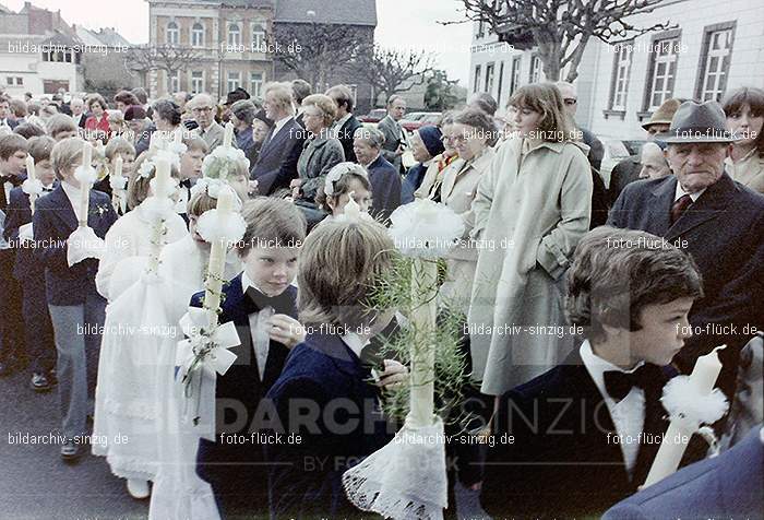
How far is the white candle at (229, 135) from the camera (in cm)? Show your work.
Endpoints: (230, 122), (227, 145)
Physical size ≈ 6.6 cm
Apparent size = sqrt((230 - 227)^2 + (145 - 122)^2) = 23 px
Focal length ≈ 650 px
Distance = focal length * physical size / apparent size = 650 * 6.6 / 23 = 186.5 cm
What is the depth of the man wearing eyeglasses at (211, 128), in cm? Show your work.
Endpoints: (196, 94), (228, 145)
Physical size ≈ 26.5 cm
Apparent size = sqrt((228 - 196)^2 + (145 - 94)^2) = 60 px
Distance = focal length * physical size / apparent size = 650 * 26.5 / 60 = 287.1 cm
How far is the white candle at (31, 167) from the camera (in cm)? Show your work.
Endpoints: (28, 153), (31, 178)
Physical size ≈ 7.3 cm
Apparent size = sqrt((31 - 28)^2 + (178 - 153)^2) = 25 px
Distance = focal length * physical size / apparent size = 650 * 7.3 / 25 = 189.8 cm
